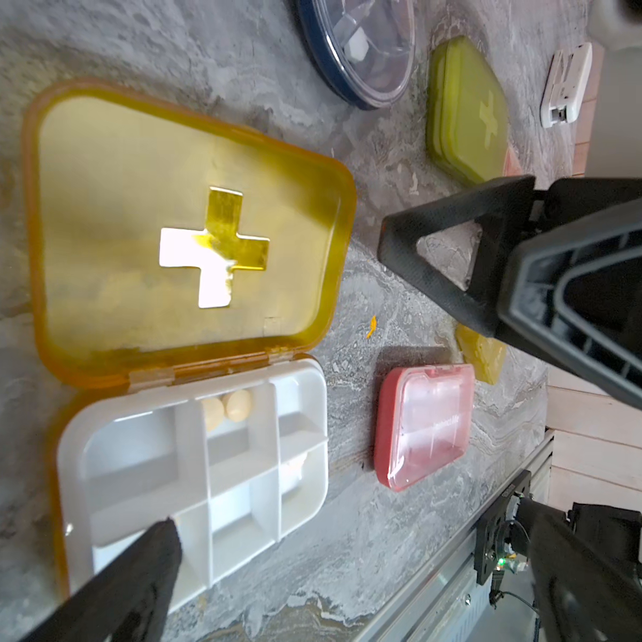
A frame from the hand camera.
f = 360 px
The white tray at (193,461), left of the hand or right of it?
left
Would the round dark pillbox at (360,45) remain out ahead of the end effector after it moves 6 cm forward? (Y/N)
Y
to point at the round dark pillbox at (360,45) how must the gripper move in left right and up down
A rough figure will do.
0 cm right, 12 cm up
How far to the side of the end effector does the pink-red pillbox at (424,422) lie? A rough figure will do.
4 cm right
how far ahead along the gripper direction is the pink-red pillbox at (424,422)
A rough figure will do.
11 cm
How far back from the lens is the white tray? A rough figure will do.
12 cm
